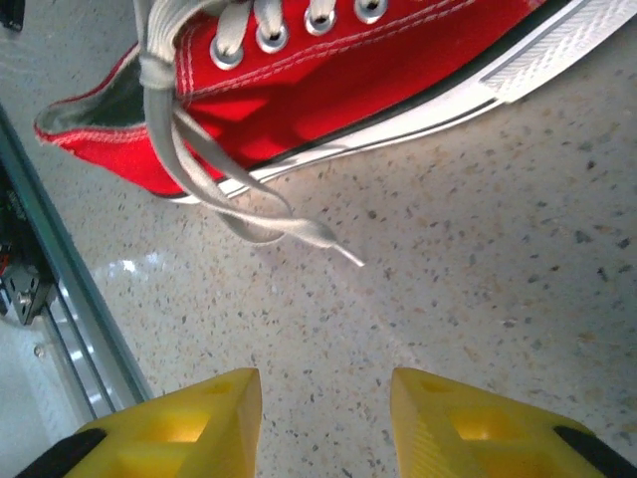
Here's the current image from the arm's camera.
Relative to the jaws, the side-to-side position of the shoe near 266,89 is 18 mm left.
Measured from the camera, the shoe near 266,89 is 119 mm away.
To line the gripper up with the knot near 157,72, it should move 50 mm left and 67 mm up.
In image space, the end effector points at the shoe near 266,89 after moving up.
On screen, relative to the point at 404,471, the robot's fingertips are higher.
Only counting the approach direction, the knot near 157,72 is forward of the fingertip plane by 57 mm.
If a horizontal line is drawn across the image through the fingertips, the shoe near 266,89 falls above it.
